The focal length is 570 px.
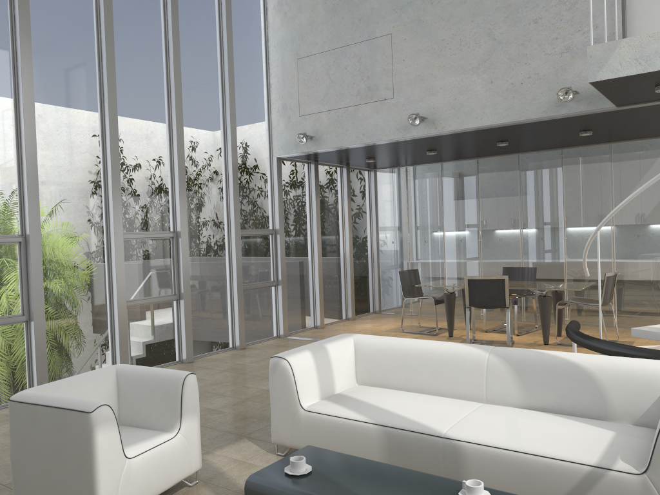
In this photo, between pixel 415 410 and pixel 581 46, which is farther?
pixel 581 46

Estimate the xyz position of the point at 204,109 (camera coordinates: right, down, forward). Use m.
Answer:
(-1.64, -1.80, 7.48)

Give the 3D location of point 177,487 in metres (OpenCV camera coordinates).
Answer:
(-0.94, 1.47, 3.51)

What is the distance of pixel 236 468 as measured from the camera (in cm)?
377

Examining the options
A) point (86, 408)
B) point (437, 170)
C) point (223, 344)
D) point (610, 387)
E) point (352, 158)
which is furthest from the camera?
point (437, 170)

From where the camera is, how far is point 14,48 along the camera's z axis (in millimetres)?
5509

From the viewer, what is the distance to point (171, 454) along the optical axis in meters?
3.32

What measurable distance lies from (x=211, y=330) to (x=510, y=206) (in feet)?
16.7

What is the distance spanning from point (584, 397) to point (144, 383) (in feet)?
8.77

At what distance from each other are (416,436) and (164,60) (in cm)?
558

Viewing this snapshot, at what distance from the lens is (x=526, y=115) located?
629cm

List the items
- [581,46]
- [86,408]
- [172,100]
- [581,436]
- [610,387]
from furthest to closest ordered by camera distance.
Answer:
[172,100] → [581,46] → [610,387] → [581,436] → [86,408]

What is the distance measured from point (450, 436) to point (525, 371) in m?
0.75

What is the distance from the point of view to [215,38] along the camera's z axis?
7653mm

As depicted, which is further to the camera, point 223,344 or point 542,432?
point 223,344

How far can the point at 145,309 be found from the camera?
6.69 m

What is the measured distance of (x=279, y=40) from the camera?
8310mm

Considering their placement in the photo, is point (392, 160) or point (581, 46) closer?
point (581, 46)

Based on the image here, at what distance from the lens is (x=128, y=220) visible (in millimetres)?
6526

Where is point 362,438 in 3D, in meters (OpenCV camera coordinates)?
(0.20, 1.17, 3.50)

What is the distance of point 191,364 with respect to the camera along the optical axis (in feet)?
22.8

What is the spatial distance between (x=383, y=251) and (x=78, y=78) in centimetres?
615

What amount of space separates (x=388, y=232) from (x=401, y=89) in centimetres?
378
